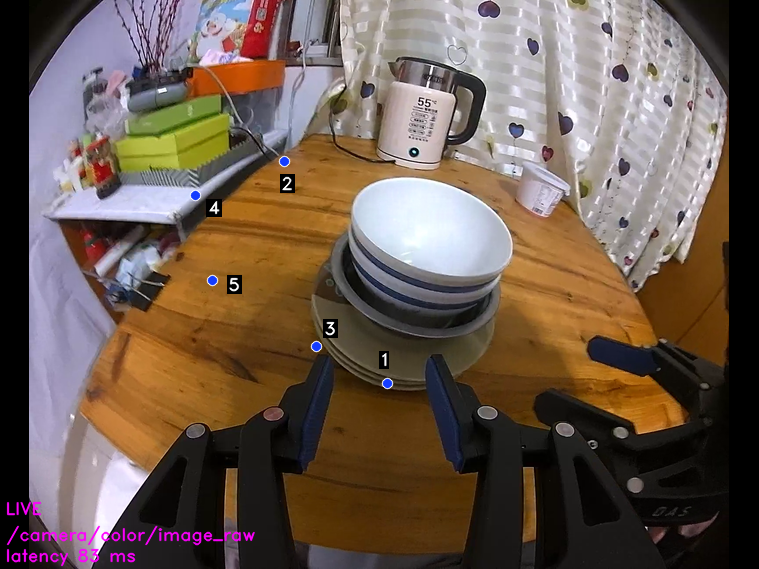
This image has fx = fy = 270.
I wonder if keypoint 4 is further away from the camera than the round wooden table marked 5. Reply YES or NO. YES
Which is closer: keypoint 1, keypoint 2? Keypoint 1 is nearer the lens.
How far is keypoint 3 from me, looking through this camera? It's 21 centimeters away.
